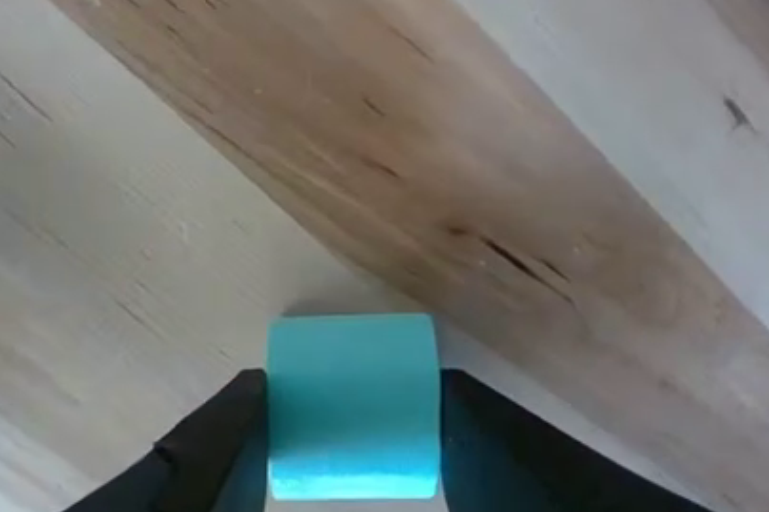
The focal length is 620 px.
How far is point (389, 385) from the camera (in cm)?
10.6
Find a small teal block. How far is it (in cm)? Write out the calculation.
Location: (354, 366)
Endpoints: (352, 317), (355, 498)
Apparent size = √((355 − 352)² + (498 − 317)²) = 181 px
True size ≈ 3.3 cm
Depth = focal length × true size ÷ apparent size = 620 × 3.3 ÷ 181 = 11.3 cm
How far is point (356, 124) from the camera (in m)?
0.106
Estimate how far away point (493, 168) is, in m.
0.107
